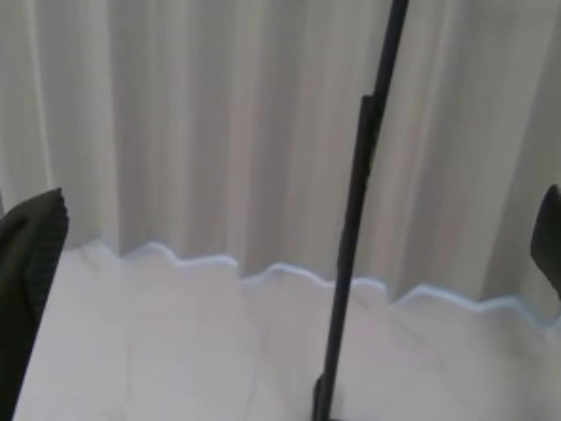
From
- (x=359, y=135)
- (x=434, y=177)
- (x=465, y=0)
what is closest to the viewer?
(x=359, y=135)

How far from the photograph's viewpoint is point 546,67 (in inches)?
55.63

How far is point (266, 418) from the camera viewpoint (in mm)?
1299

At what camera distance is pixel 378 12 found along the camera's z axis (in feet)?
4.575

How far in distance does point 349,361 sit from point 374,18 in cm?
80.1

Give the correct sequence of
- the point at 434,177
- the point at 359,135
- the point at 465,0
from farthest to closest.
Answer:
the point at 434,177, the point at 465,0, the point at 359,135

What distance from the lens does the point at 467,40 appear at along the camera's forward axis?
1.415 m

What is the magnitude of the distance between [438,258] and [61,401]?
1.038 meters

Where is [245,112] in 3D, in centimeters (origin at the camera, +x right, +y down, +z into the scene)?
(-9.0, -24.3, 155.1)

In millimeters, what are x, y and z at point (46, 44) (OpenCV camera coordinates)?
(-574, -405, 1483)

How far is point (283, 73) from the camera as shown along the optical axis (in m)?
1.524

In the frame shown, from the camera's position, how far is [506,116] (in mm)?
1481

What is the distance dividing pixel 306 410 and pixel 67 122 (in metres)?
0.947

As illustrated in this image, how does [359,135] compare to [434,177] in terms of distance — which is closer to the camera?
[359,135]

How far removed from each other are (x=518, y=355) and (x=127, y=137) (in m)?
1.141

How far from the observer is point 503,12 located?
138.0 cm

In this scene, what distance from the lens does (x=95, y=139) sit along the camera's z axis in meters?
1.631

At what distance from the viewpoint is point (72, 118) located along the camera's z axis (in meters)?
1.597

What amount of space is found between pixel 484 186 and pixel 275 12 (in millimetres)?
675

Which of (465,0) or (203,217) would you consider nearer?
(465,0)

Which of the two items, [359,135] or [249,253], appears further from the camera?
[249,253]

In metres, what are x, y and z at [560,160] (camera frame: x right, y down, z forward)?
(0.677, -0.121, 1.524)

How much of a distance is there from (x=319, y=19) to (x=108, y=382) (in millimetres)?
956
